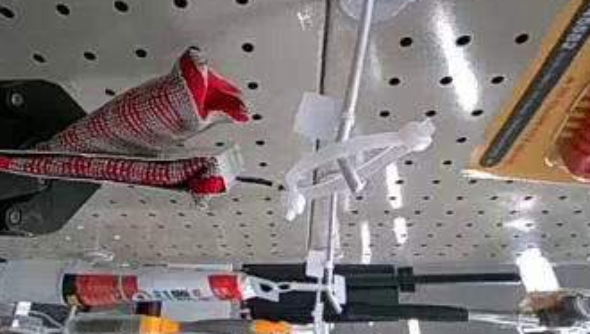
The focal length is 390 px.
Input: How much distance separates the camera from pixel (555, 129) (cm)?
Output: 14.7
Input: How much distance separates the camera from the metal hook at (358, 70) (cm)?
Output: 15.0
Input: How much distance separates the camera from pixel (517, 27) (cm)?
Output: 20.2
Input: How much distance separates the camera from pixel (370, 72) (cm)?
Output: 22.3
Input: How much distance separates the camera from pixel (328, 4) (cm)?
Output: 18.7
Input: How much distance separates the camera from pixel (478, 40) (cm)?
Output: 20.7
